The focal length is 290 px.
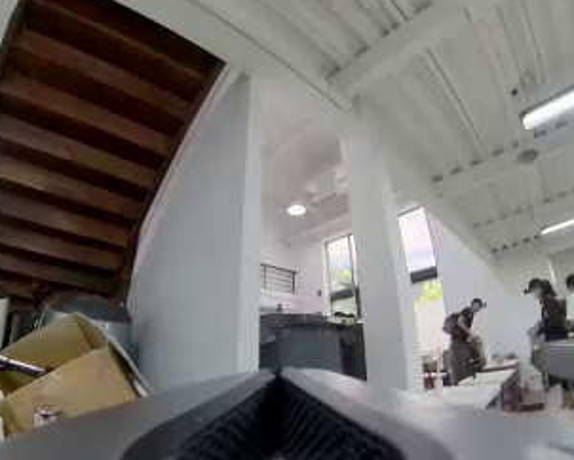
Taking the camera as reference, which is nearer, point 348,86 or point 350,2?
point 350,2

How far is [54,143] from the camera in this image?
144.0cm

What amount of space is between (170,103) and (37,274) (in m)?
1.70

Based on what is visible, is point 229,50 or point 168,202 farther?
point 168,202

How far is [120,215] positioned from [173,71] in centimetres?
109.9

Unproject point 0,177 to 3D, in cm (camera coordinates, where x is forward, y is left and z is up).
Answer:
(132.4, 181.9, 34.4)

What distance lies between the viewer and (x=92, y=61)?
51.31 inches

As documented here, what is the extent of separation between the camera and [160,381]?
1374 mm

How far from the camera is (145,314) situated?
182.0cm

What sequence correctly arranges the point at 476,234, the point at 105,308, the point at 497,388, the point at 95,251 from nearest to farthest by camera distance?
the point at 105,308 → the point at 497,388 → the point at 95,251 → the point at 476,234

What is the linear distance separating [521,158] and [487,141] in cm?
37.6

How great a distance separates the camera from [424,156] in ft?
8.91

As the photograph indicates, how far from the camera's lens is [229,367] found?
0.97 m

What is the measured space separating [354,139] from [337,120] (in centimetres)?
18.3

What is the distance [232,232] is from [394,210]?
109.8 cm

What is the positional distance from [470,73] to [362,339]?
2.02 metres

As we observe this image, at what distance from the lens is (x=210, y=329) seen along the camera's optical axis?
1.13 m

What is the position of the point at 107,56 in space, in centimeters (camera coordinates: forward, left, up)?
(133.2, 102.4, 102.2)

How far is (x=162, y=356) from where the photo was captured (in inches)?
56.27

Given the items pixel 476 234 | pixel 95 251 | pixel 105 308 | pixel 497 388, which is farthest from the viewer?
pixel 476 234

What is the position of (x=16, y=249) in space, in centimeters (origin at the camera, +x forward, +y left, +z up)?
(163.9, 203.7, -15.0)

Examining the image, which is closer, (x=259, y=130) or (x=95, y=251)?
(x=259, y=130)

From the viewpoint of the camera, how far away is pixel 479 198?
3397 mm
